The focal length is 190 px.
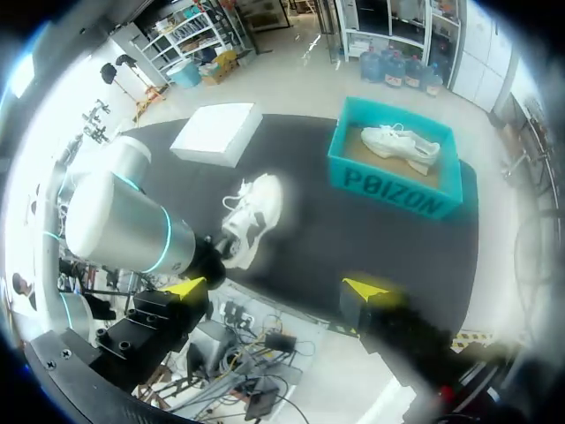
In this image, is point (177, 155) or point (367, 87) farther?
point (367, 87)

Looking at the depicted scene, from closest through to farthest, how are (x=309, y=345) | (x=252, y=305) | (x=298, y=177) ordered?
(x=298, y=177)
(x=309, y=345)
(x=252, y=305)

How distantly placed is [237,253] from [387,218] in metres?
0.45

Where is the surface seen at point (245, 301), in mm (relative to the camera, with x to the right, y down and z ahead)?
(-211, 598, 1174)

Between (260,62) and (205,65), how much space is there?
38.27 inches

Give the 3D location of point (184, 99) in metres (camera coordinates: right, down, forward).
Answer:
(-1.777, -2.213, 2.766)

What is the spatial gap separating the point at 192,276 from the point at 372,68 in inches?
98.26

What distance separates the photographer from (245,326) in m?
1.10

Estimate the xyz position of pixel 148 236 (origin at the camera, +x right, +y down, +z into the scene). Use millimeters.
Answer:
(-140, 24, 170)

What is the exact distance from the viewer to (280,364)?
903mm

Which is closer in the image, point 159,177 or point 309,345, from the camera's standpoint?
point 159,177

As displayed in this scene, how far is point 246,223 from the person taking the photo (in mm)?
453

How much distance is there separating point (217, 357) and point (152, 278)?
1194 mm

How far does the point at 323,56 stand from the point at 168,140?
2.69 metres

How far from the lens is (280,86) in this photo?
6.587ft

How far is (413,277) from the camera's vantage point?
1.374 ft

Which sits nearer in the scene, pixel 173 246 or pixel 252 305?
pixel 173 246

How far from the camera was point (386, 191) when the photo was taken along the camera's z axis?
464mm

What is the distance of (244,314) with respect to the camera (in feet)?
3.71

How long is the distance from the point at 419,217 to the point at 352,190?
9.75 inches

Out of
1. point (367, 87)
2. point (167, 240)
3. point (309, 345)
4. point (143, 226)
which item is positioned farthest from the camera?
point (367, 87)

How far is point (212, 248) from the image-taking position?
35.6 centimetres

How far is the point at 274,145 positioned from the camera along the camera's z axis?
70.6 centimetres
